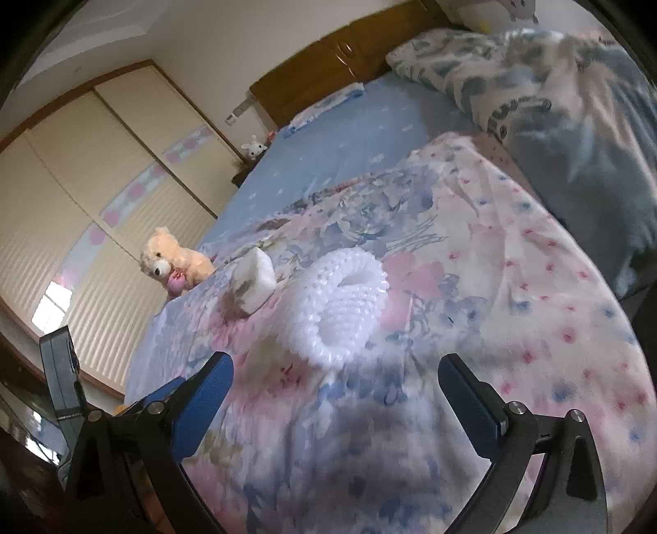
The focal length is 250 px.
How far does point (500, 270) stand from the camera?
5.46 inches

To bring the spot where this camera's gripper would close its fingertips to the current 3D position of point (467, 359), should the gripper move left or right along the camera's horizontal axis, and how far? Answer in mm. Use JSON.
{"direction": "right", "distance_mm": 73}

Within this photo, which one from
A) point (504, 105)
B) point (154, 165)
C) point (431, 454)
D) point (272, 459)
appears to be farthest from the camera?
point (154, 165)

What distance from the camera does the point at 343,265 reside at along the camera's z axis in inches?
6.18

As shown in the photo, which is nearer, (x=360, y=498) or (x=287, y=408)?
(x=360, y=498)

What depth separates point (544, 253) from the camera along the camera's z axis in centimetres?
12.2

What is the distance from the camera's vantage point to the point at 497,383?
103 millimetres

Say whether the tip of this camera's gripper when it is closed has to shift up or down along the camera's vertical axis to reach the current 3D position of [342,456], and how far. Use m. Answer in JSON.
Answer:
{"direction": "down", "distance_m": 0.069}

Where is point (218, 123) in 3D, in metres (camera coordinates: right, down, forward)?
(-1.157, -1.581, 1.979)

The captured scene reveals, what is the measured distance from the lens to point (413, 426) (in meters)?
0.117

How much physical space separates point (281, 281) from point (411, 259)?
15.5cm

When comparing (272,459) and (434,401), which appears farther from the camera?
(272,459)

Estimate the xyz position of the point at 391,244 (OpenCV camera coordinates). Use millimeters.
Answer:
(50, -33, 216)

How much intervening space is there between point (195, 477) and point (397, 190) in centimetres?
37.9

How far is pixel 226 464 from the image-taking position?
0.543 ft

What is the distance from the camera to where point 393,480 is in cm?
10.1

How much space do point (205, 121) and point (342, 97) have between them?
4.835 feet

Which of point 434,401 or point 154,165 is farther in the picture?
point 154,165

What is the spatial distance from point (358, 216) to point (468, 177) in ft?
0.418

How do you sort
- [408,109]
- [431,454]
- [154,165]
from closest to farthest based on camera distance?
[431,454] → [408,109] → [154,165]

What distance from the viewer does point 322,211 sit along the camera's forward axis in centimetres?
33.5

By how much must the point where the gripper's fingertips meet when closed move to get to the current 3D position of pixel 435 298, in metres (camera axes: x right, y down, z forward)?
(0.066, -0.026, 0.030)

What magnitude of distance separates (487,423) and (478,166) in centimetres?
23.8

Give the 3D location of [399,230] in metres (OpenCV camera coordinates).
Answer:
(0.059, -0.046, 0.221)

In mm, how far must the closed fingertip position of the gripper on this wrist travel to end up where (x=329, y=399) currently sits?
52

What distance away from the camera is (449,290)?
156mm

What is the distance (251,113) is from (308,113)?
70.4cm
